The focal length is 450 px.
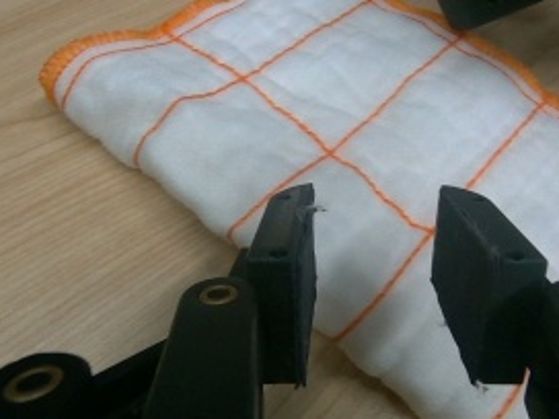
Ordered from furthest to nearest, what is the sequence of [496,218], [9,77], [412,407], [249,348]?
[9,77]
[412,407]
[496,218]
[249,348]

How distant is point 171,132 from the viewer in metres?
0.155

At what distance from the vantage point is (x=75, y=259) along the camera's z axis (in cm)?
14.4

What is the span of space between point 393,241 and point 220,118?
0.074 metres

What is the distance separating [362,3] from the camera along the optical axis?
210 mm

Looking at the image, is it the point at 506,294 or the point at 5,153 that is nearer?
the point at 506,294

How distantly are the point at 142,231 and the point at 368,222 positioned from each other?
0.243ft

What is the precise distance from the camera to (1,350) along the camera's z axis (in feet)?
0.431

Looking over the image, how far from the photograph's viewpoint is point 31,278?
0.464 feet

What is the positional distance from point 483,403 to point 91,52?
0.173 m

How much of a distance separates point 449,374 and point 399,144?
8.6cm

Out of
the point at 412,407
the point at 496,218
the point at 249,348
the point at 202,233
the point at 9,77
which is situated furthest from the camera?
the point at 9,77

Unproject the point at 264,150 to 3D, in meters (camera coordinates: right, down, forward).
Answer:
(-0.005, -0.021, 0.159)

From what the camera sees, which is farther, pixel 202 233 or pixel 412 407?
pixel 202 233

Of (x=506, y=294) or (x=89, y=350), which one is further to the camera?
(x=89, y=350)

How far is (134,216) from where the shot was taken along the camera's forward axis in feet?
0.499

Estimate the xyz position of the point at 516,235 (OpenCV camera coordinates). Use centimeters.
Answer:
(4.2, 0.5, 7.5)

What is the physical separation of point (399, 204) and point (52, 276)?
0.370 ft

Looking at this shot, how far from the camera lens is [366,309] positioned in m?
0.134

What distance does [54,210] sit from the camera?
15.3 cm

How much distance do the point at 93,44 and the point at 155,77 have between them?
0.026m

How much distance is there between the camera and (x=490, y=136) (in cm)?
17.2

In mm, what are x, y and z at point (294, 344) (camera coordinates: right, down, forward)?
(3, 23, 78)
